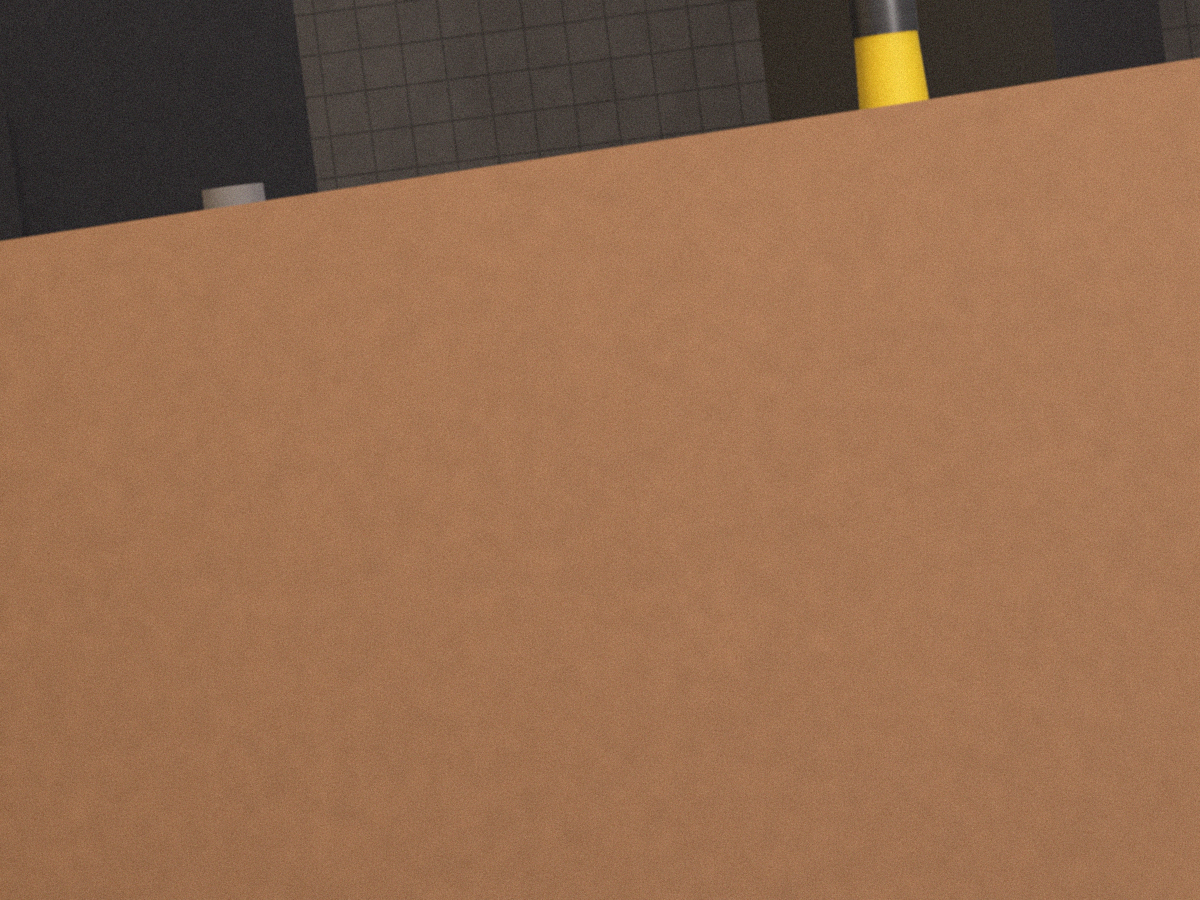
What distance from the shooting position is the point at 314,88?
4.350 meters

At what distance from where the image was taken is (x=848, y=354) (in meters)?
1.057

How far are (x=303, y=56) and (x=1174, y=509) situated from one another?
344.7 cm

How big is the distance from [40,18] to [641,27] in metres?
2.408

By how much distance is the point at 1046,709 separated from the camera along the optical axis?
1024 mm

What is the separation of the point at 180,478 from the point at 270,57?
88.9 cm

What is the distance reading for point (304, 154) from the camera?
2151 mm

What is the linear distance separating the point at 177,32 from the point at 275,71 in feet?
0.281

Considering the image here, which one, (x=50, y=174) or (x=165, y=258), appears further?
(x=50, y=174)

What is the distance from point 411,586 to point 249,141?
0.952 m

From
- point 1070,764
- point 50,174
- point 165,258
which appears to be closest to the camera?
point 1070,764

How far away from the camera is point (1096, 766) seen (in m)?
1.014

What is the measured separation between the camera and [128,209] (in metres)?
2.029

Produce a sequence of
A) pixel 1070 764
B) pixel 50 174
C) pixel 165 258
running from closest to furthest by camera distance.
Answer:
pixel 1070 764 → pixel 165 258 → pixel 50 174

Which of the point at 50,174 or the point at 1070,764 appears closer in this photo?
the point at 1070,764

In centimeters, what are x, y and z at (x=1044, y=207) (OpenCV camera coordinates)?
(13.0, -7.1, 100.0)

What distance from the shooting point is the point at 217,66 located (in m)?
2.095

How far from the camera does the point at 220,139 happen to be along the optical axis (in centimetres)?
209.4

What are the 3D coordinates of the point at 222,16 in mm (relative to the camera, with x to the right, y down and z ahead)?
(-233, -267, 2102)

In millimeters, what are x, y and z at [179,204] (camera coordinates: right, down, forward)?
(-255, -149, 2063)

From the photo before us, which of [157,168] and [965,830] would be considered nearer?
[965,830]

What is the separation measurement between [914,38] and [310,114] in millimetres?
2882

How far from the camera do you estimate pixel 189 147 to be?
207.2 centimetres
